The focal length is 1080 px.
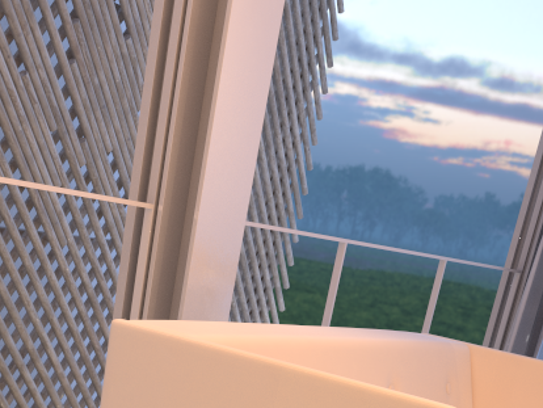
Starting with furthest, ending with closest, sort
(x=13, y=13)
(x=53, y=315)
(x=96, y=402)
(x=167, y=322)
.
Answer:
1. (x=96, y=402)
2. (x=53, y=315)
3. (x=13, y=13)
4. (x=167, y=322)

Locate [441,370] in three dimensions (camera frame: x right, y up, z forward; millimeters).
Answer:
(317, -279, 2112)

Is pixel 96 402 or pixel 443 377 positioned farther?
pixel 96 402

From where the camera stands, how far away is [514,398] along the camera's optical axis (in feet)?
7.18

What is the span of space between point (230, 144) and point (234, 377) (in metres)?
0.78

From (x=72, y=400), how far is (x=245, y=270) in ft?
4.75

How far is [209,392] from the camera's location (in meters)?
1.41

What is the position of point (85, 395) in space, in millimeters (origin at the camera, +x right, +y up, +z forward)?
(-754, -698, 4621)

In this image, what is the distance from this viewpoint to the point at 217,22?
2.17 metres

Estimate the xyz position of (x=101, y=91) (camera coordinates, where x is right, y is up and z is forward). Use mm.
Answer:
(-617, 376, 4504)

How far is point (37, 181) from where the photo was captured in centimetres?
421

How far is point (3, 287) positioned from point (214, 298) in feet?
6.92

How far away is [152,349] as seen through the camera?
1463 millimetres

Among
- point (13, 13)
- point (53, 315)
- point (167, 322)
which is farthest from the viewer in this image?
point (53, 315)

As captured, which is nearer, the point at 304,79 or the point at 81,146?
the point at 81,146

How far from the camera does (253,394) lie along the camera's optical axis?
138 cm

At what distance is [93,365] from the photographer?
15.6 feet

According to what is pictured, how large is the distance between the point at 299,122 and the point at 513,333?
9.08 feet

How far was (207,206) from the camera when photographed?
209cm

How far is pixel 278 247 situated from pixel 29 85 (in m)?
2.17

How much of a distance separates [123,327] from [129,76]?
3234 millimetres

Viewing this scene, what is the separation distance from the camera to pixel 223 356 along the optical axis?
1.41 m
